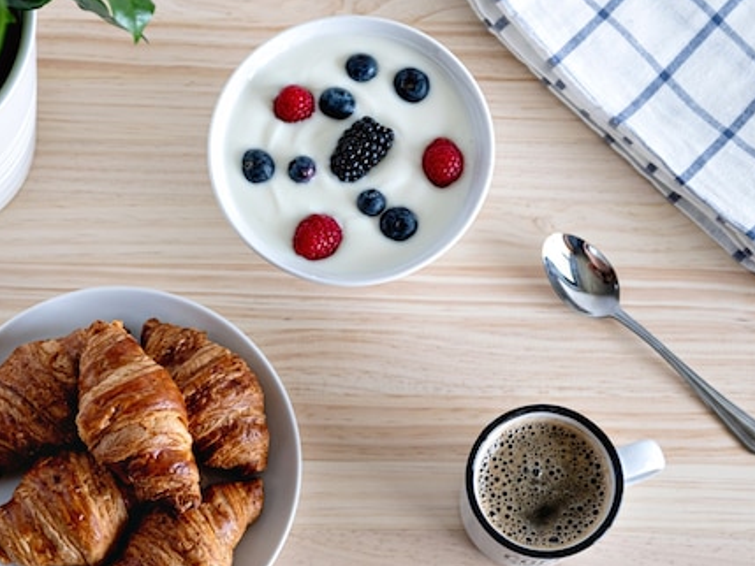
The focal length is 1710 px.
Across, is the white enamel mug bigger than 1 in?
Yes.
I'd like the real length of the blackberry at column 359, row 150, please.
About 1.2 in.
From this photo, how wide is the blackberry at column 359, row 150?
About 0.8 in.
